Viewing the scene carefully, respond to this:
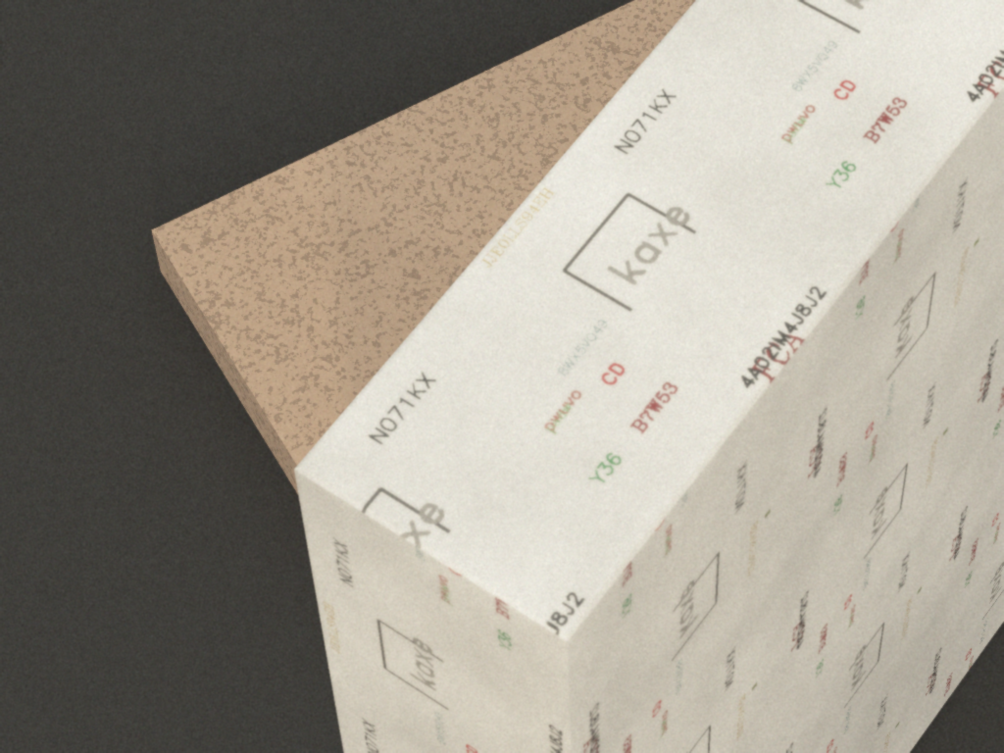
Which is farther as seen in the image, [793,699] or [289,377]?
[289,377]

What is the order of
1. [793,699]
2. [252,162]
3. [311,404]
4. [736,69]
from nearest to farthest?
[736,69] → [793,699] → [311,404] → [252,162]

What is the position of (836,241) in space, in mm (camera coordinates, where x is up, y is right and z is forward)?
(23, 58, 575)

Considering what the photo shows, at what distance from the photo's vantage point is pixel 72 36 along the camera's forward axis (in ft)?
3.228

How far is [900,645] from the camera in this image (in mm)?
772

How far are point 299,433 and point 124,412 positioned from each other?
0.197 feet

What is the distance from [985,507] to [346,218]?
0.743 feet

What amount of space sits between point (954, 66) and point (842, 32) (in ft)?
0.070

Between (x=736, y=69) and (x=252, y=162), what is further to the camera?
(x=252, y=162)

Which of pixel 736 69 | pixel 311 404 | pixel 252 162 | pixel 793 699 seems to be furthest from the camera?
pixel 252 162

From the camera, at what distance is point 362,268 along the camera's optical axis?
911mm

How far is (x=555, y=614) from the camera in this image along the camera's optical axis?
53.9 cm

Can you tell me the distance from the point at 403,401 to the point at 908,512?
0.589ft

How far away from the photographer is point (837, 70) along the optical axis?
594 millimetres

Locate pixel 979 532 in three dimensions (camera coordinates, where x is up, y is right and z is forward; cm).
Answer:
(-3.7, 11.4, 78.4)

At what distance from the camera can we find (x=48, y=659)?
87.7cm

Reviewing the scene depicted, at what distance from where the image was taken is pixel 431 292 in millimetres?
906

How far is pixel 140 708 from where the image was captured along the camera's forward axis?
2.849 feet

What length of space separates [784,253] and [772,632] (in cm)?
10.9

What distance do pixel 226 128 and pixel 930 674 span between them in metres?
0.277

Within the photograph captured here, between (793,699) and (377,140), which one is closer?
(793,699)

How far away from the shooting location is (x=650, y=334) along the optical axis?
1.858ft

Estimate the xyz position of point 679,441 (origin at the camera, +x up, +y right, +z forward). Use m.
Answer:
(-0.011, 0.030, 0.555)
